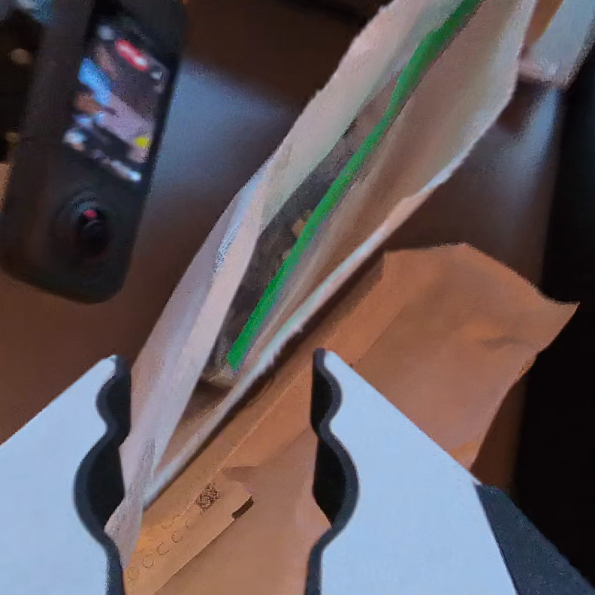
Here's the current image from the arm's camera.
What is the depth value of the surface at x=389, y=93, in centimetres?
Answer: ~21.6 centimetres
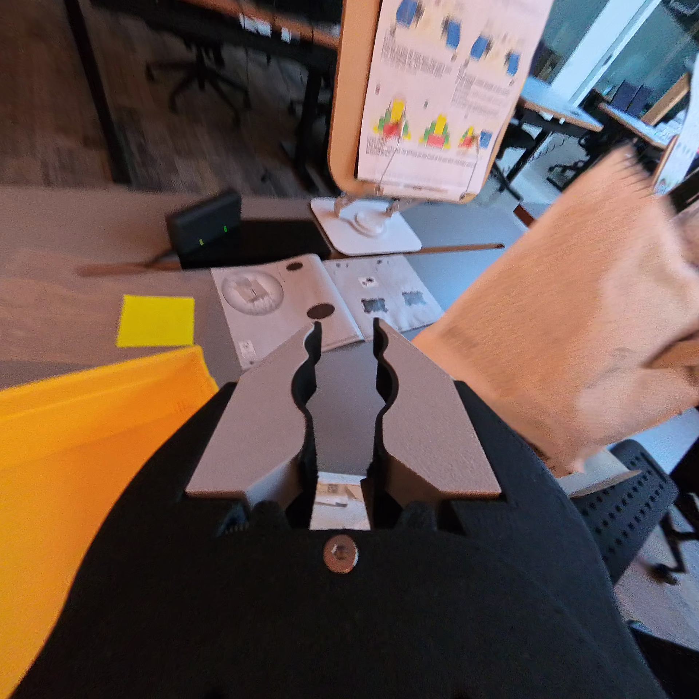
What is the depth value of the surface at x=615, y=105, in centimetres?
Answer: ~368.9 centimetres
